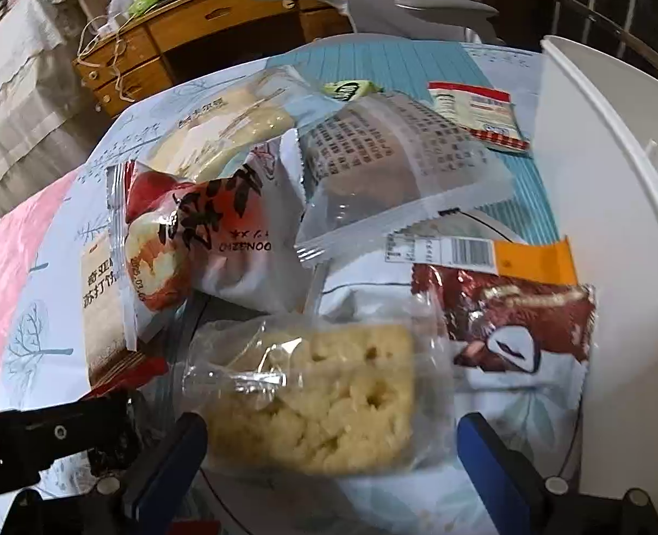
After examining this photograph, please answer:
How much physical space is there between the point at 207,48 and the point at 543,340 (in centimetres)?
165.5

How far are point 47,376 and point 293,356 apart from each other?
20.7 centimetres

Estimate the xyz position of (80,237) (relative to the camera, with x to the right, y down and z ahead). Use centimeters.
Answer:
(-22.4, -3.7, 24.1)

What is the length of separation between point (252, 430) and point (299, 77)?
0.22m

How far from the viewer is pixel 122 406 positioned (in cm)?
12.4

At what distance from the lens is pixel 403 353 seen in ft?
0.37

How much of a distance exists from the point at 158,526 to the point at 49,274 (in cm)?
28.2

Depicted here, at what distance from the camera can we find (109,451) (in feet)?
0.36

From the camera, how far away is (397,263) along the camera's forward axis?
0.14 m

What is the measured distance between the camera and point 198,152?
0.20 m

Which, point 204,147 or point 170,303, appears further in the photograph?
point 204,147

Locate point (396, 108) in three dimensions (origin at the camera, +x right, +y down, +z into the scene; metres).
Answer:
(0.035, -0.086, 0.161)

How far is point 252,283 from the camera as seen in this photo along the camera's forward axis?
13.8cm

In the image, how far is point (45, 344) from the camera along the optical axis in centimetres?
18.6

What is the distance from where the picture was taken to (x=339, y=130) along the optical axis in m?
0.16

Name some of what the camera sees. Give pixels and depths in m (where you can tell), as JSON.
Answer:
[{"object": "brown chocolate pack", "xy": [509, 318], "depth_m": 0.114}, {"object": "wooden desk", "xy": [221, 19]}]

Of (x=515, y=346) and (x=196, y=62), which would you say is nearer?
(x=515, y=346)

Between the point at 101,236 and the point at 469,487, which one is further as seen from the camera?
the point at 101,236
